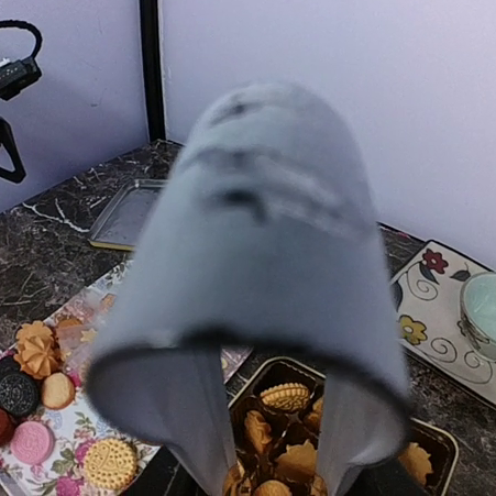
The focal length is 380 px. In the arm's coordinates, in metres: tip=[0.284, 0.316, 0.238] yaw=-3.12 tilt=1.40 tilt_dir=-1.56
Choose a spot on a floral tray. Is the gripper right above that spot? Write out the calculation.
Floral tray: at (77, 425)
Spot straight below the gripper: below the image
Gap right in the image ≈ -0.168 m
Gap up in the image ≈ 0.085 m
Image right, in the arm's axes = (cos(yaw), sin(yaw)) = (cos(-3.12), sin(-3.12)) = (-1.000, -0.022)
Image up, in the arm's axes = (-sin(yaw), cos(yaw)) = (0.022, -1.000)
Move = gap right * image right + gap up * image up = -0.168 * (-1.000, -0.022) + 0.085 * (0.022, -1.000) = (0.170, -0.081) m
Target = tip + move = (0.284, 0.316) + (0.170, -0.081) = (0.454, 0.235) m
Distance to move = sqrt(0.170^2 + (-0.081)^2) = 0.188 m
Lined up (within 0.02 m)? 0.188 >= 0.02, so no
